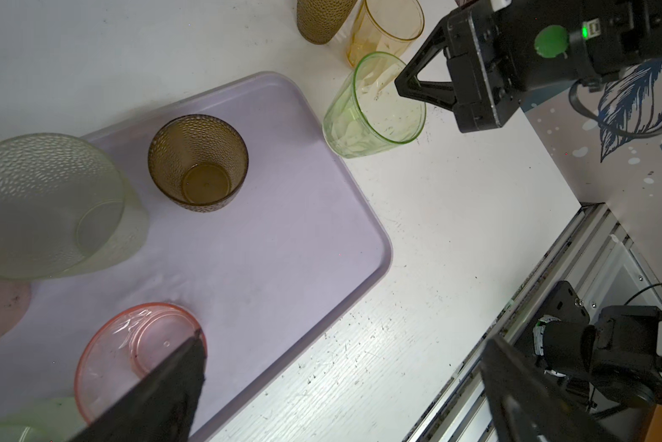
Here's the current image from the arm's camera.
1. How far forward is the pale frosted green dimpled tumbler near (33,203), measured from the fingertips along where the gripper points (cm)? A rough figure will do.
11 cm
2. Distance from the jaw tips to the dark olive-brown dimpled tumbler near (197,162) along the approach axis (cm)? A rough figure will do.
22 cm
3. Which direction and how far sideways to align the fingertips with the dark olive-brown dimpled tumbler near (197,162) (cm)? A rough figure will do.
Left: 15 cm
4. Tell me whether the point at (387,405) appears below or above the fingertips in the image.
Below
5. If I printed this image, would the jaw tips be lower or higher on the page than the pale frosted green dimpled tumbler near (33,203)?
Lower
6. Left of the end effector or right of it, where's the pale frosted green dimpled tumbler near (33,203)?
Left
